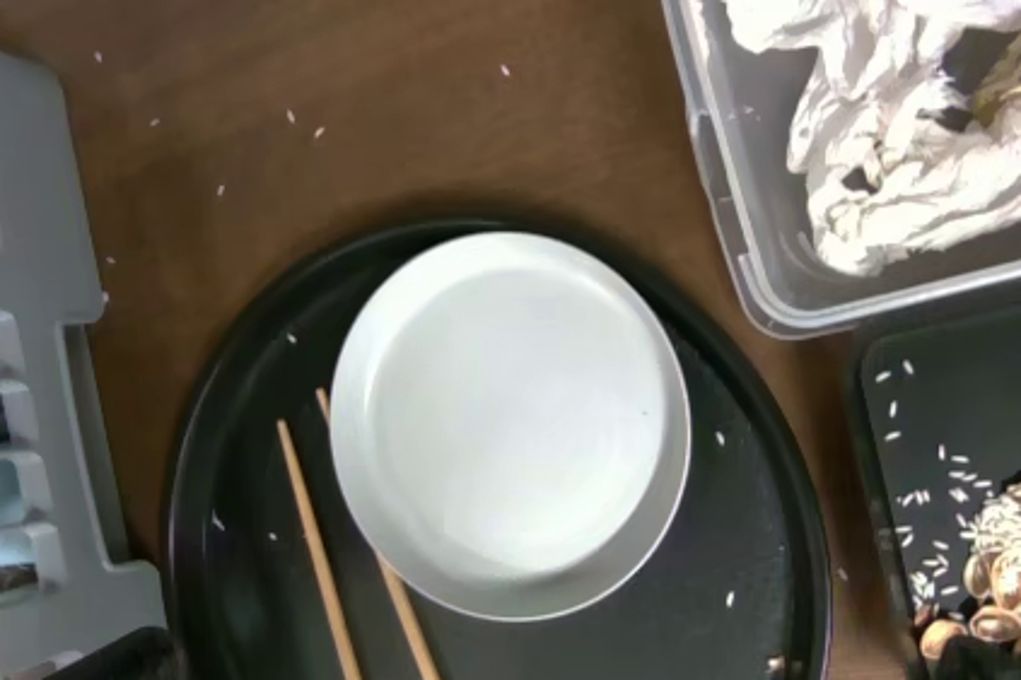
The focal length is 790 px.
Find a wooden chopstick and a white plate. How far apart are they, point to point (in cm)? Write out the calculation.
Wooden chopstick: pixel (392, 577), depth ≈ 41.7 cm
White plate: pixel (508, 399), depth ≈ 39.3 cm
Difference in the image plane ≈ 11.4 cm
Depth difference = 41.7 − 39.3 = 2.4 cm
Total distance = √(difference in the image plane² + depth difference²) = √(11.4² + 2.4²) = 11.6 cm
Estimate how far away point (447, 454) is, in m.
0.405
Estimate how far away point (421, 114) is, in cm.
41.1
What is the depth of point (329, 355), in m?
0.426
